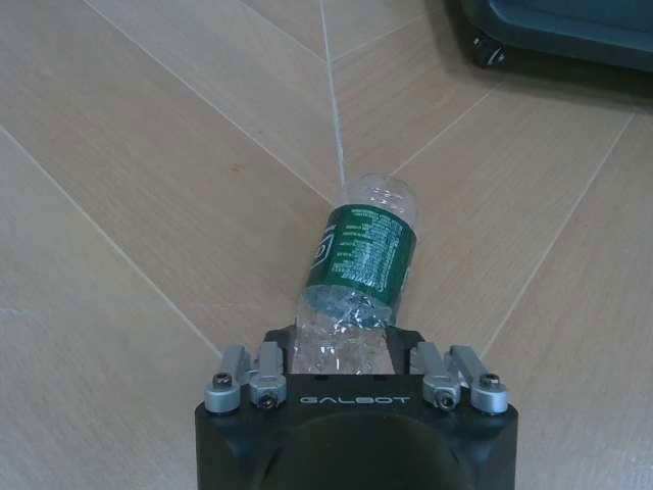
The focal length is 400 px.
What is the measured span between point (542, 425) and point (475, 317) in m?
0.071

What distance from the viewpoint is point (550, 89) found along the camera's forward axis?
1.331 ft

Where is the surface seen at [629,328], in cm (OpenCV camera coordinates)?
(21.3, 5.5, 27.3)

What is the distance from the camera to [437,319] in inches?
10.18

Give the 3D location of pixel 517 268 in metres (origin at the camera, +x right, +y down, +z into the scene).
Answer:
(0.141, 0.014, 0.286)

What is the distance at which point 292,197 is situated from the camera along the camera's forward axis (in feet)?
0.967

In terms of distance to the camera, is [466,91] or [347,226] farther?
[466,91]

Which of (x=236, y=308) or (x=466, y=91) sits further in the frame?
(x=466, y=91)

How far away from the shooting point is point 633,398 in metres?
0.248

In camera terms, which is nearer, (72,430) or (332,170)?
(72,430)

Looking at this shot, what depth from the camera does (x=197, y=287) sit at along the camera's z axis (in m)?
0.249

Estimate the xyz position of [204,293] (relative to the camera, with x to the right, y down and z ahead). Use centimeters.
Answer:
(-7.3, 2.8, 24.8)

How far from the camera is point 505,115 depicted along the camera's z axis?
0.373 m

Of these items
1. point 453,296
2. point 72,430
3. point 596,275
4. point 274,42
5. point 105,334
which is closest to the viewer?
point 72,430

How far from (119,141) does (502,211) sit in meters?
0.299

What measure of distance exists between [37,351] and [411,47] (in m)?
0.407

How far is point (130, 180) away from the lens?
0.282 m

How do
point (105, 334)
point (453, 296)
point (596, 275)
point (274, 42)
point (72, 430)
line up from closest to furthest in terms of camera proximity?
point (72, 430)
point (105, 334)
point (453, 296)
point (596, 275)
point (274, 42)

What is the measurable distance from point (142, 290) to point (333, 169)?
164 millimetres

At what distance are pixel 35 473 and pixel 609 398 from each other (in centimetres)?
32.1

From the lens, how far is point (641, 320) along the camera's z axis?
10.95 inches

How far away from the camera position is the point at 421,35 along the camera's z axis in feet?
1.372

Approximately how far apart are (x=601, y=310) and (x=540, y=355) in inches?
2.61
